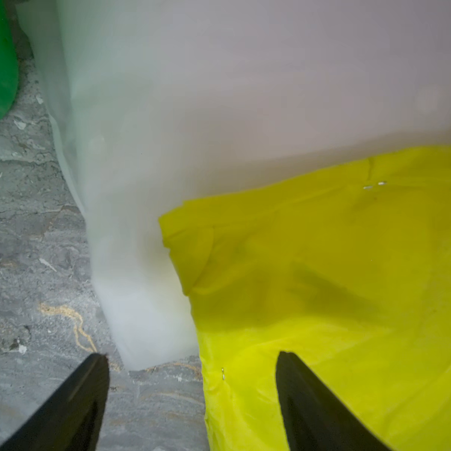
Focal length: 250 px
For alignment with the white folded sheet near (238, 97), how much vertical motion in the tool frame does the gripper need? Reply in plain English.
Answer:
It's 8.4 centimetres up.
In the direction the gripper is pointing, how far off is the white folded sheet near (238, 97)? Reply in plain English.
Answer:
Around 6.2 centimetres to go.
Left/right offset of the white folded sheet near (238, 97) with respect to the end effector? Reply in plain English.
Answer:
My estimate is 1.7 centimetres to the right.
